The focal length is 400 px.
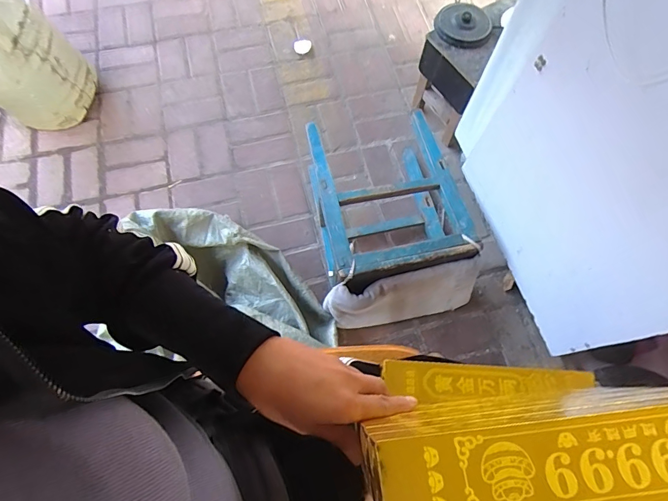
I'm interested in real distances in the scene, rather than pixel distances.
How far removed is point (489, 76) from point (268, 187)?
0.68 metres

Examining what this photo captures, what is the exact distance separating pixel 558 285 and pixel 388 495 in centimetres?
78.5

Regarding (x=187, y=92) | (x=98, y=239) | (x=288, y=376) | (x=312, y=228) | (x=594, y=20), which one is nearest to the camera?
(x=288, y=376)

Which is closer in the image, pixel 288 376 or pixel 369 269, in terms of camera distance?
pixel 288 376

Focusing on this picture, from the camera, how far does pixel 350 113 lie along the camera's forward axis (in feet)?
4.49

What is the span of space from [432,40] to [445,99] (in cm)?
20.4

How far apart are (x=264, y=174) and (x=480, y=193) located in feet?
2.13

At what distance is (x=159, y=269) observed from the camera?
346 mm

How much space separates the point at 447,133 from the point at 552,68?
1.854ft

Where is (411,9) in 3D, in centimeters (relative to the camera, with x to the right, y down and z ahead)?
(30.3, -94.8, 157.0)

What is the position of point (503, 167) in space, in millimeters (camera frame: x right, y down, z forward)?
(397, -195, 937)

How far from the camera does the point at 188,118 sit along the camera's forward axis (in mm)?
1342

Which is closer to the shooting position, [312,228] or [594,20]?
[594,20]

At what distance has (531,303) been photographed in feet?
3.02

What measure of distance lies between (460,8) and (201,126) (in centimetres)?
85.6

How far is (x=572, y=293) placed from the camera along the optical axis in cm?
79.4

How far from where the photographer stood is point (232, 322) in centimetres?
32.5

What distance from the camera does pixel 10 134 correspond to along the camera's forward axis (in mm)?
1233

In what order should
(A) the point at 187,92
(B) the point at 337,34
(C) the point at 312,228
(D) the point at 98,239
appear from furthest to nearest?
(B) the point at 337,34, (A) the point at 187,92, (C) the point at 312,228, (D) the point at 98,239

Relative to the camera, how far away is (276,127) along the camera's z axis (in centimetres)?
133.6

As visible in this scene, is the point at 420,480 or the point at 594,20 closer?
the point at 420,480

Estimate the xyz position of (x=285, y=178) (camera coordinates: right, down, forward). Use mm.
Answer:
(-154, -229, 1265)

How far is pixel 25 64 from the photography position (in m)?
1.05
